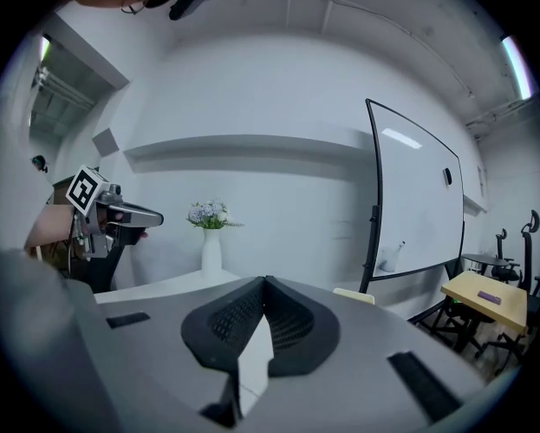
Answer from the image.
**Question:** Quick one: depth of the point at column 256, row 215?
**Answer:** Approximately 0.781 meters.

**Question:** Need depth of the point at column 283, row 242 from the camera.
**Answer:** Approximately 0.785 meters.

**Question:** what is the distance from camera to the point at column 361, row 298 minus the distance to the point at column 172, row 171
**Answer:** Approximately -0.476 meters.

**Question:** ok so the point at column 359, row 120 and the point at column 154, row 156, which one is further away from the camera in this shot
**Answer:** The point at column 154, row 156.

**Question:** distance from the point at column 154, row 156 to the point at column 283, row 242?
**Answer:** Approximately 1.167 meters.

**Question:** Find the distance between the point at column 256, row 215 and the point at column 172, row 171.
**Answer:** Approximately 0.679 meters.

